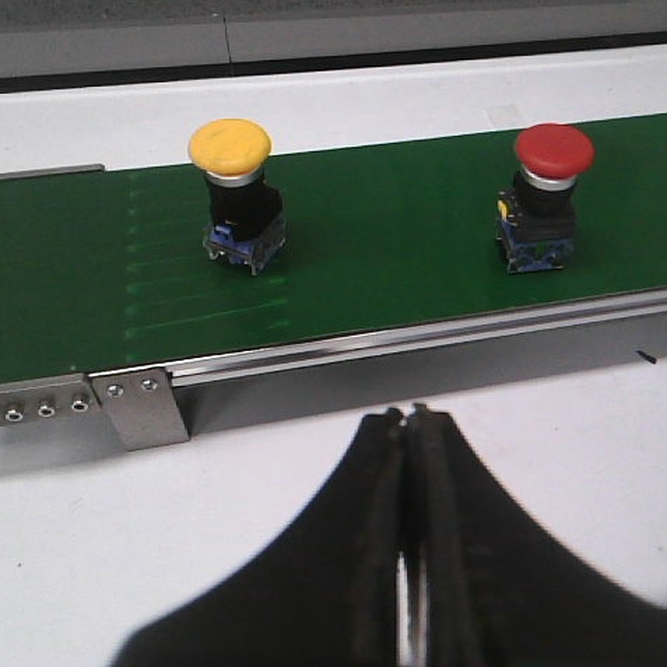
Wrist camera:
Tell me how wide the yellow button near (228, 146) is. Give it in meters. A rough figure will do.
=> around 0.04 meters
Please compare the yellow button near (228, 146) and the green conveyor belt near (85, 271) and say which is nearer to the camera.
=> the yellow button
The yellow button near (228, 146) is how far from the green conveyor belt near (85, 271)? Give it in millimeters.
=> around 115 millimeters
